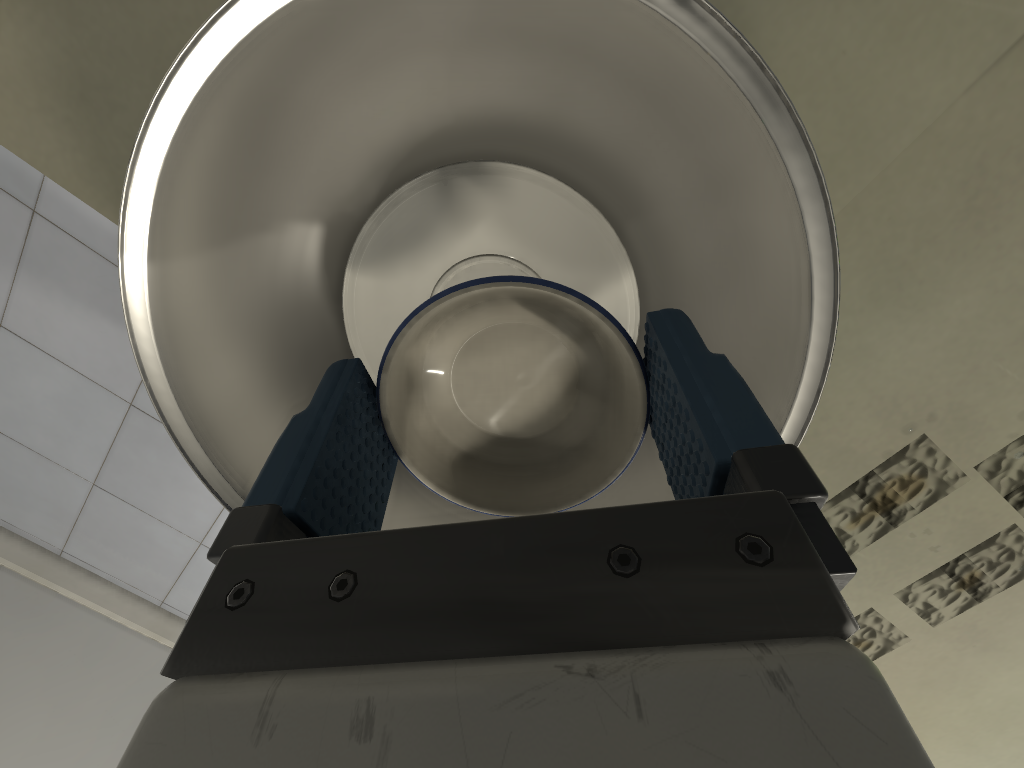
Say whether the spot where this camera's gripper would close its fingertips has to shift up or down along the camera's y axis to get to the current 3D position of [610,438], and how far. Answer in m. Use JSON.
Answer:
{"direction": "down", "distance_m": 0.020}

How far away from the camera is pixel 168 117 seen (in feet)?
0.419

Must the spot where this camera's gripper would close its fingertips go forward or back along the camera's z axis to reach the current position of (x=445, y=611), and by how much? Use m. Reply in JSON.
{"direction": "back", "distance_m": 0.073}

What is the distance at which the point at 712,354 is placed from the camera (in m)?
0.096

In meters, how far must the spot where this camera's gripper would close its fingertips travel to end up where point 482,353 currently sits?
0.017

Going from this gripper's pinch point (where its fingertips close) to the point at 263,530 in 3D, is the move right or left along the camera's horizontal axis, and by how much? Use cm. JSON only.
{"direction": "left", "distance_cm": 4.9}

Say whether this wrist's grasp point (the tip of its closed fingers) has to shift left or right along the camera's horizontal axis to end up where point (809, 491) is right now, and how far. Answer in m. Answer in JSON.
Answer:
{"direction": "right", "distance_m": 0.049}

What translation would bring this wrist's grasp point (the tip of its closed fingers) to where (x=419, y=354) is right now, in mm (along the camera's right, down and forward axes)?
(-30, -9, 4)

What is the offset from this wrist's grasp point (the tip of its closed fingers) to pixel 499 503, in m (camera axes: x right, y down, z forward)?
(-0.004, 0.044, 0.015)

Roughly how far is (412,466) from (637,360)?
0.080 metres

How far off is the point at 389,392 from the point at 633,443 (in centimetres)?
7.9

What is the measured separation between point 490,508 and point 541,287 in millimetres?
80

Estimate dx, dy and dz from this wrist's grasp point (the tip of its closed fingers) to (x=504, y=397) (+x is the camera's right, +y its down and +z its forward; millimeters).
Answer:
(-2, 6, 17)

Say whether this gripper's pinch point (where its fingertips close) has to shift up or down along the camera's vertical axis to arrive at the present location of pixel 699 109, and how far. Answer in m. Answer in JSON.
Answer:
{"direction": "up", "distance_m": 0.092}

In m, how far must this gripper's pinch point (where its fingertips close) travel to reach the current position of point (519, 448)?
0.036

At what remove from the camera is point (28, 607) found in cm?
142.7

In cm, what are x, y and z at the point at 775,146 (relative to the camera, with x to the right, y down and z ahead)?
(8.0, -7.2, 12.4)

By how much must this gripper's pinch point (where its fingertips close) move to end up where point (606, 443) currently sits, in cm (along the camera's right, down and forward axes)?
(3.4, 2.1, 1.1)

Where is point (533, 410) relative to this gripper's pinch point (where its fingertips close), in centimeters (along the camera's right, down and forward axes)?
(0.9, 1.1, 1.9)

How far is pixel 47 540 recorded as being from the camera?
1.540 m
